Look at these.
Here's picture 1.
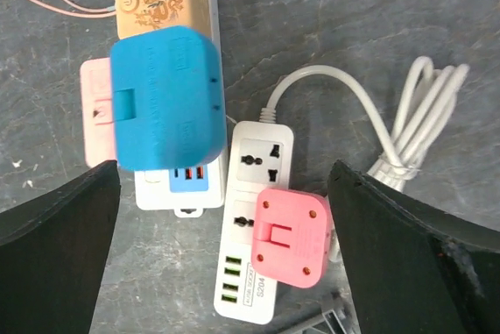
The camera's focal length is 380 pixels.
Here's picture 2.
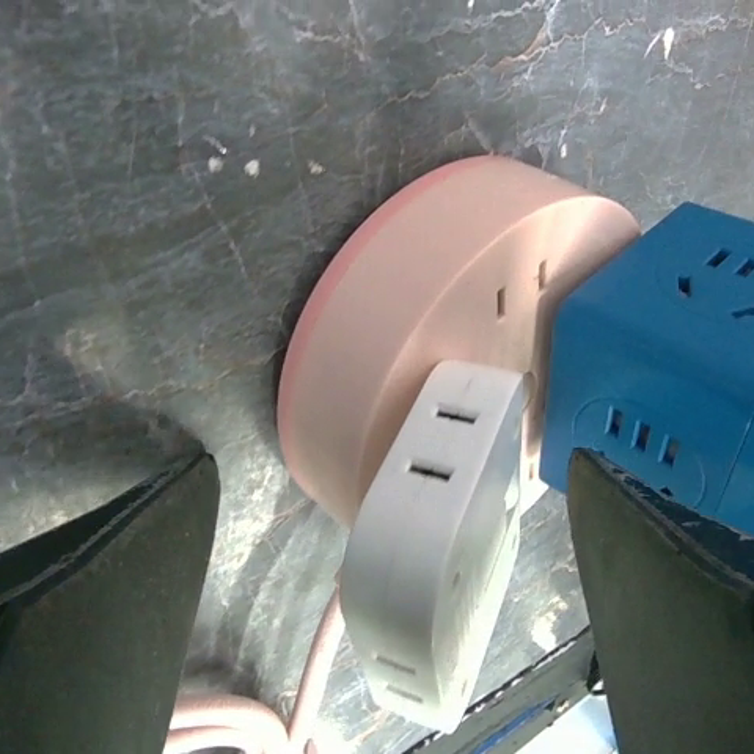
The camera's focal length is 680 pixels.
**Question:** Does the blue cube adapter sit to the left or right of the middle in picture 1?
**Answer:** left

